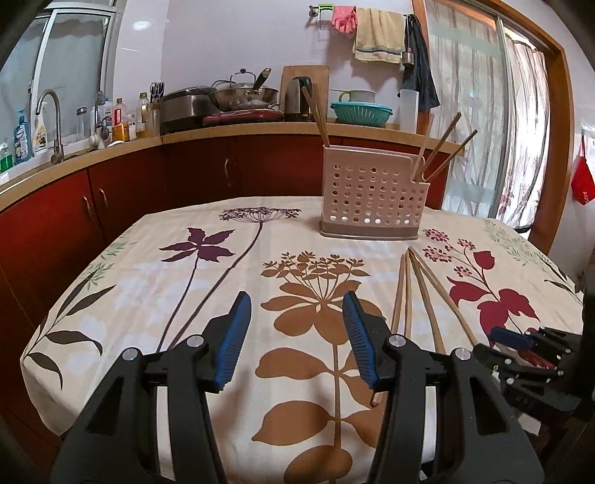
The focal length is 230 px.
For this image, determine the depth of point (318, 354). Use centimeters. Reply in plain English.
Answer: The picture puts point (318, 354) at a depth of 18.4 cm.
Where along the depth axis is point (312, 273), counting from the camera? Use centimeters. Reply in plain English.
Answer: From where the picture was taken, point (312, 273) is about 29.4 cm away.
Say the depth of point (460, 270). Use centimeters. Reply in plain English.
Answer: The camera is separated from point (460, 270) by 29.3 cm.
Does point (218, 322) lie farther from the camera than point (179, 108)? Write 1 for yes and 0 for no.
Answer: 0
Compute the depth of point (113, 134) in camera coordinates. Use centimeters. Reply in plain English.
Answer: As far as I can tell, point (113, 134) is 80.9 cm from the camera.
